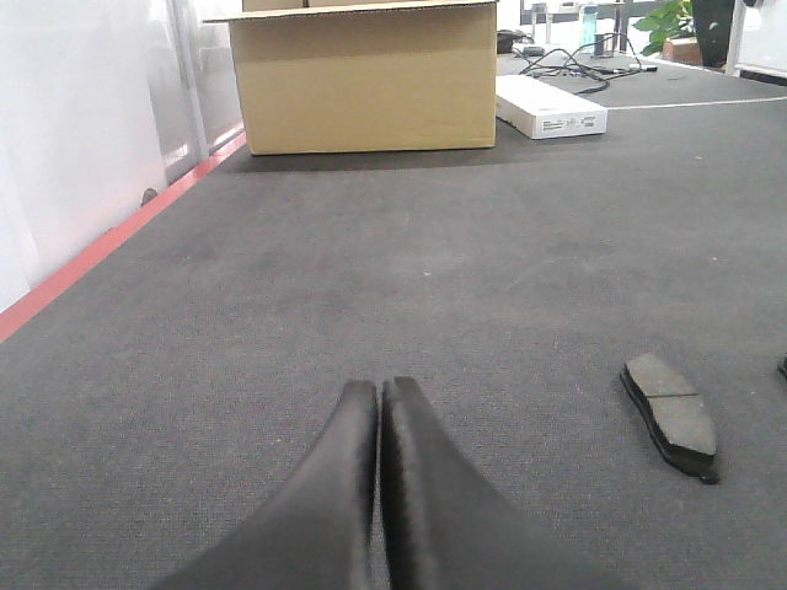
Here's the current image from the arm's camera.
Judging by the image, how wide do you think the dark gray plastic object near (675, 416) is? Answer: Around 4.0 cm, I'd say.
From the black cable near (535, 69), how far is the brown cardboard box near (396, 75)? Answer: approx 127.7 cm
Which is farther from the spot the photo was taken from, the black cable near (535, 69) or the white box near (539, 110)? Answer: The black cable lies farther out.
